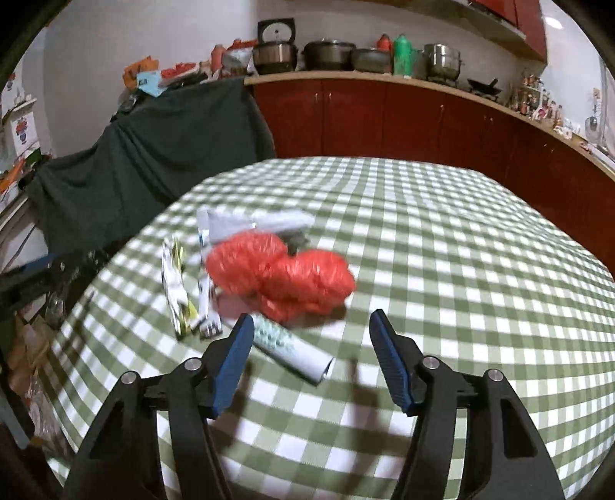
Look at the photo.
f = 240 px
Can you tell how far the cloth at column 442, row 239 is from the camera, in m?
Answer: About 0.221 m.
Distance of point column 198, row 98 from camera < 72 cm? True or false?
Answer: False.
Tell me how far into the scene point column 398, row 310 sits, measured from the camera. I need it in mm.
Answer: About 164 mm.
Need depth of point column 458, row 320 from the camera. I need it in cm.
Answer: About 15.1 cm.
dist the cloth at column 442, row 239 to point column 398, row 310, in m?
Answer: About 0.112 m.
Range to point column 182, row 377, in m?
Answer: About 0.064 m.
